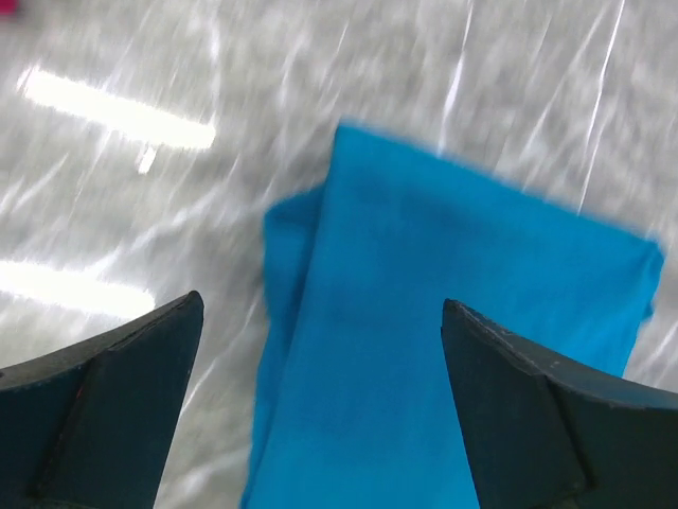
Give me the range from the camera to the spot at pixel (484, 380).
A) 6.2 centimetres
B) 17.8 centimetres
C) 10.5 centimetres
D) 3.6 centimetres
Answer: C) 10.5 centimetres
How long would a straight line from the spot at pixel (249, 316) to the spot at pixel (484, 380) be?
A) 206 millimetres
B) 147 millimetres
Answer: B) 147 millimetres
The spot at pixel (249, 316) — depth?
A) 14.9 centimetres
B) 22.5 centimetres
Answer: B) 22.5 centimetres
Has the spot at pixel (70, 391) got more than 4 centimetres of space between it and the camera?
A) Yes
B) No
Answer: A) Yes
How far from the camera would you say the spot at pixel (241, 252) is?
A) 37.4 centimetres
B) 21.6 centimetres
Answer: B) 21.6 centimetres
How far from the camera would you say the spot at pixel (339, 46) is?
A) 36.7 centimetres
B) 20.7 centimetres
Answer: B) 20.7 centimetres
